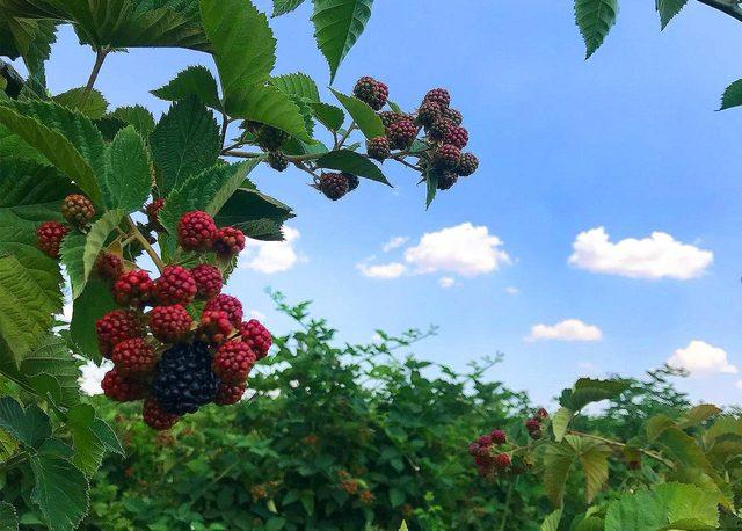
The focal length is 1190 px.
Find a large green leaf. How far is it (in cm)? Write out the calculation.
Location: (184, 143)
Edge pixels: (162, 194), (201, 103)
Size in the image = √((201 − 162)² + (194 − 103)²) = 99 px
Physical size ≈ 4.0 cm
Distance = focal length × physical size / size in the image = 1190 × 4.0 / 99 = 48.1 cm
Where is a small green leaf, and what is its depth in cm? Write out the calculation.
Location: (351, 165)
Edge pixels: (320, 157), (391, 183)
Size in the image = √((391 − 320)² + (183 − 157)²) = 76 px
Physical size ≈ 3.8 cm
Distance = focal length × physical size / size in the image = 1190 × 3.8 / 76 = 59.5 cm
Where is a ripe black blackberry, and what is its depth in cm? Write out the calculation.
Location: (184, 378)
Edge pixels: (173, 413), (197, 342)
Size in the image = √((197 − 173)² + (413 − 342)²) = 75 px
Physical size ≈ 2.7 cm
Distance = focal length × physical size / size in the image = 1190 × 2.7 / 75 = 42.8 cm
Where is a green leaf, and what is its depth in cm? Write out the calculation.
Location: (204, 193)
Edge pixels: (160, 219), (260, 159)
Size in the image = √((260 − 160)² + (219 − 159)²) = 117 px
Physical size ≈ 4.4 cm
Distance = focal length × physical size / size in the image = 1190 × 4.4 / 117 = 44.8 cm
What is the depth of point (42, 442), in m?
0.54
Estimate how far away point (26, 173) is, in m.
0.47
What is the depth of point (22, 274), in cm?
46.2
